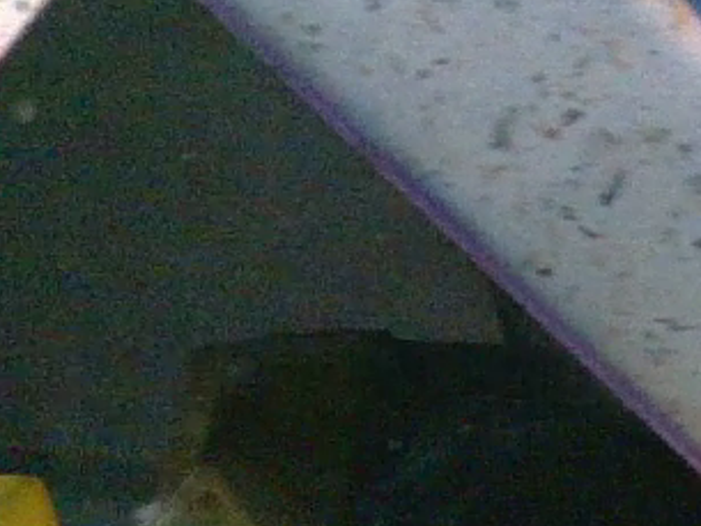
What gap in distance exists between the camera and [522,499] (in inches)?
4.55

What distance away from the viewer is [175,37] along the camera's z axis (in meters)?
0.125

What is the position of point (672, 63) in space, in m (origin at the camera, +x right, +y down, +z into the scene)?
(0.041, -0.025, 0.109)

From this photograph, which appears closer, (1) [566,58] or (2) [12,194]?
(1) [566,58]

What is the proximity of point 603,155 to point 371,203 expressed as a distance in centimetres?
3.1

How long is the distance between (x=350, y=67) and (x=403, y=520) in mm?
60

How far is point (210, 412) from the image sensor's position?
128 mm

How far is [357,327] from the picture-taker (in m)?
0.121

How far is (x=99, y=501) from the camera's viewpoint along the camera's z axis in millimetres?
134

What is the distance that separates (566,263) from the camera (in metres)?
0.115

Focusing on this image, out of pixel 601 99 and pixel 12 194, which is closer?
pixel 601 99

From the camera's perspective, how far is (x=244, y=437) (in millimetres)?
127

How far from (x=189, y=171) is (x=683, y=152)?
6.6 centimetres

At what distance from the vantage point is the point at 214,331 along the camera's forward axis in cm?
12.7

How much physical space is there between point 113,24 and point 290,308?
47 mm

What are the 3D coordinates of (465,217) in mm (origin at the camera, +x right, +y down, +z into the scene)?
(15, -6, 118)

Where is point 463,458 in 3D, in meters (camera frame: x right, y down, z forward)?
(0.015, 0.025, 0.118)

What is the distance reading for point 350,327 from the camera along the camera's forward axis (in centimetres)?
12.1

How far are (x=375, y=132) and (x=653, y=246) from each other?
40 mm

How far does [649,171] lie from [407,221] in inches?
1.26
